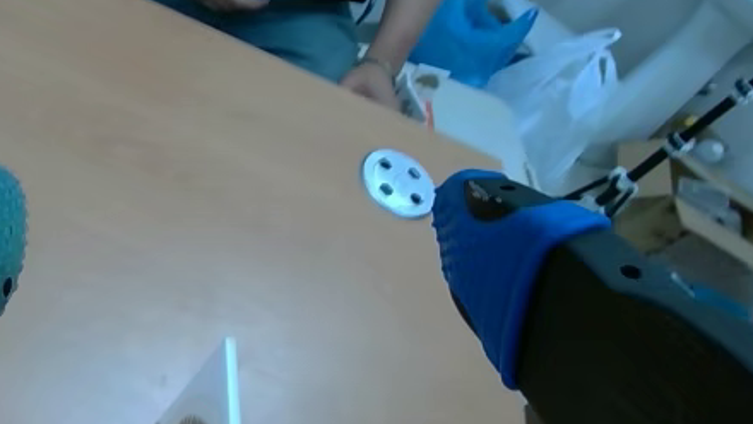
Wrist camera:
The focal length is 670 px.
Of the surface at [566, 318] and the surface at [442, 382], the surface at [566, 318] is higher.
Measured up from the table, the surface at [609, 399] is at thirty-three centimetres.
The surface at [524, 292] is thirty-two centimetres above the table.
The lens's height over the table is thirty-nine centimetres.
